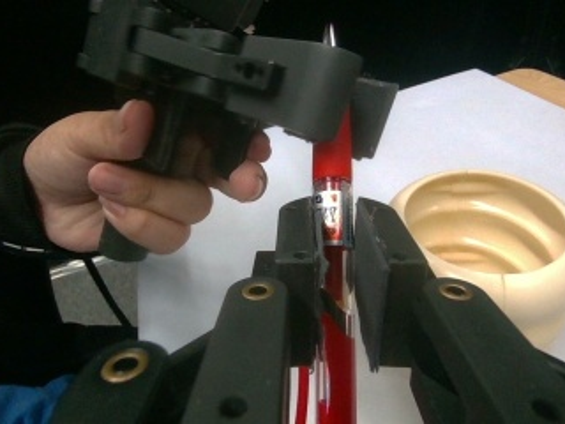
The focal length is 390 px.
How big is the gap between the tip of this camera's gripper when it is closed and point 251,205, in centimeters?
28.3

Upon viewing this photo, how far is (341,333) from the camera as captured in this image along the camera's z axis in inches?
3.21

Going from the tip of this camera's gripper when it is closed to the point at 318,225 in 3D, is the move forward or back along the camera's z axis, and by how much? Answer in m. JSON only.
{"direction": "back", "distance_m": 0.022}

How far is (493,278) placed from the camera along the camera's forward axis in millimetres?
164

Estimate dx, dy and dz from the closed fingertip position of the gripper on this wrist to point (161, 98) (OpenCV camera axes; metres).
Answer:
(-0.061, -0.052, 0.044)

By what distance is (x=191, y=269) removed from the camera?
33.7 cm

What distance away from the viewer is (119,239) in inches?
7.32

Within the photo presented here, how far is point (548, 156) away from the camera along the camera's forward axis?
1.230 ft

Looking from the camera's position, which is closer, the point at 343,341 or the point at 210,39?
the point at 343,341

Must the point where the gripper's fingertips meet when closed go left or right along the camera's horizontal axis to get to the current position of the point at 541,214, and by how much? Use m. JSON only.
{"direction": "right", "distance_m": 0.130}

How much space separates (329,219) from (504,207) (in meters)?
0.184

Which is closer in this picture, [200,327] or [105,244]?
[105,244]

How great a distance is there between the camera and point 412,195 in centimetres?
21.8

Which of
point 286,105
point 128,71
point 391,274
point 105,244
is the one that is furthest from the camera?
point 105,244

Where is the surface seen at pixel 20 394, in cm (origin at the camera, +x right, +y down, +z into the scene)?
(-20.7, 14.5, 31.0)

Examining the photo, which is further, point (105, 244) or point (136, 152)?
point (105, 244)

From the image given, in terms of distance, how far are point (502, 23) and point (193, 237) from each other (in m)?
1.291

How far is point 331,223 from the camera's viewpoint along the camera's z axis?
8.9 centimetres

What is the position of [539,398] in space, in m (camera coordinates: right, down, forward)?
(0.030, 0.022, 0.043)

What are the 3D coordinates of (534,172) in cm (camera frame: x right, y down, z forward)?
(24.3, -3.8, 36.0)

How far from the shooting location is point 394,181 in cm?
38.3

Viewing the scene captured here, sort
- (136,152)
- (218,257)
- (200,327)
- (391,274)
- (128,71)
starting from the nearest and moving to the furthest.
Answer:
1. (391,274)
2. (128,71)
3. (136,152)
4. (200,327)
5. (218,257)

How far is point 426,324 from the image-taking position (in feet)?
0.213

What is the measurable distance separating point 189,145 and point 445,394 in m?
0.147

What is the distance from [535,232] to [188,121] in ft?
0.646

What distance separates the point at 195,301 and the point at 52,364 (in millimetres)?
158

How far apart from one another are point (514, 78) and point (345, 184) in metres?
0.594
